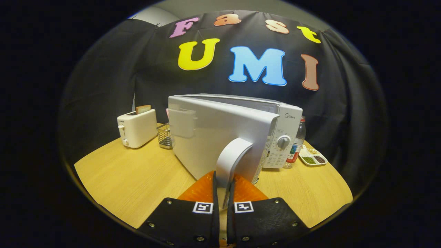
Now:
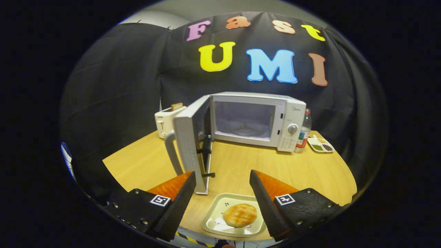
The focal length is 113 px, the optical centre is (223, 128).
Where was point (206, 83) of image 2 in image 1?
[182, 83]
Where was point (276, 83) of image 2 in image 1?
[262, 85]
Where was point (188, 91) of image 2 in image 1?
[162, 91]
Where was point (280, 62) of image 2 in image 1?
[268, 62]
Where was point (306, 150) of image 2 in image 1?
[296, 165]
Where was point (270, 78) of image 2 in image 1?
[255, 79]
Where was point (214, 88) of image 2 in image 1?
[190, 89]
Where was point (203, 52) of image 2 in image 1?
[183, 49]
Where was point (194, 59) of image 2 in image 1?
[173, 56]
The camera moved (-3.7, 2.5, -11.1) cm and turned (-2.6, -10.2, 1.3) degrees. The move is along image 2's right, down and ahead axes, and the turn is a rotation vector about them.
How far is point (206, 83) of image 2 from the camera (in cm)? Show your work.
In image 1: (182, 83)
Lens distortion: too large to triangulate
Depth ≈ 81.5 cm
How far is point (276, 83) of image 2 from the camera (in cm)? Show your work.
In image 1: (262, 85)
Lens distortion: too large to triangulate
Depth ≈ 63.5 cm
